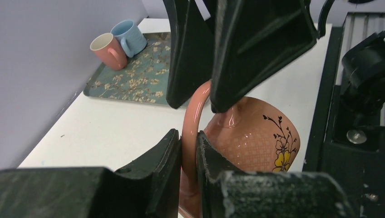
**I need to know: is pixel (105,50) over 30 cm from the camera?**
yes

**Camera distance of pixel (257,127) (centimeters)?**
14.8 cm

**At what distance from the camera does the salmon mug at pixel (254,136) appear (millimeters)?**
144 mm

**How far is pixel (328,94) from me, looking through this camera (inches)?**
17.0 in

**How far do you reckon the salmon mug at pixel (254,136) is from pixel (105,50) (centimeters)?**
58.7 cm

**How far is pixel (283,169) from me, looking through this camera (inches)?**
5.8 in

